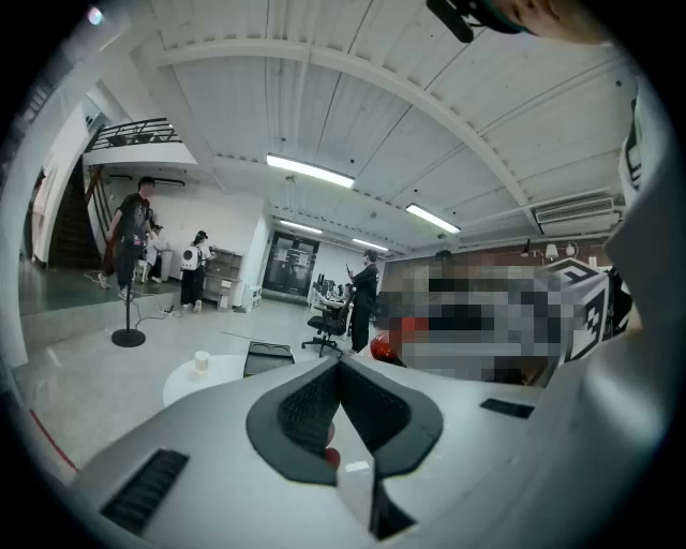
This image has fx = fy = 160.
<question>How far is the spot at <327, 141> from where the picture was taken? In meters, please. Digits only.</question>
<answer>1.81</answer>
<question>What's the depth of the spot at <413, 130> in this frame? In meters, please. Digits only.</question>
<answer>1.40</answer>
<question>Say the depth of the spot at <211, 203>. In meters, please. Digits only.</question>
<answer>3.16</answer>
